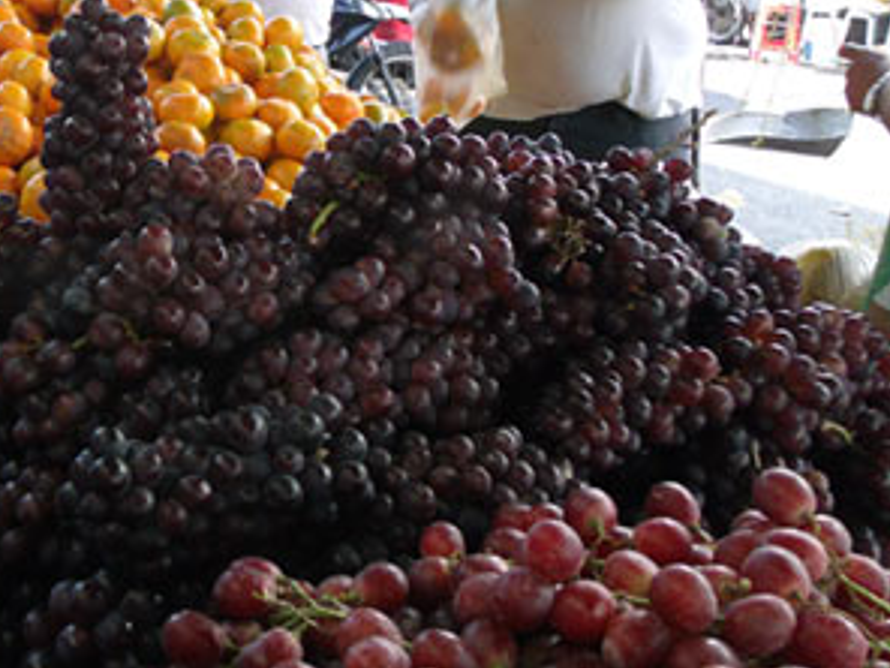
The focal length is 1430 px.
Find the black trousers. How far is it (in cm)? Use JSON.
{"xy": [596, 130], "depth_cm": 274.3}
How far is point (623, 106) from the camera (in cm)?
274.6
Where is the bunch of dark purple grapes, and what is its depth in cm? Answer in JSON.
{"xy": [97, 121], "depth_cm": 160.2}
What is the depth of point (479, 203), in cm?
155.9
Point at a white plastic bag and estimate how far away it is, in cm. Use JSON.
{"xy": [455, 46], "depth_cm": 259.7}
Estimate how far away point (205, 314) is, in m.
1.48
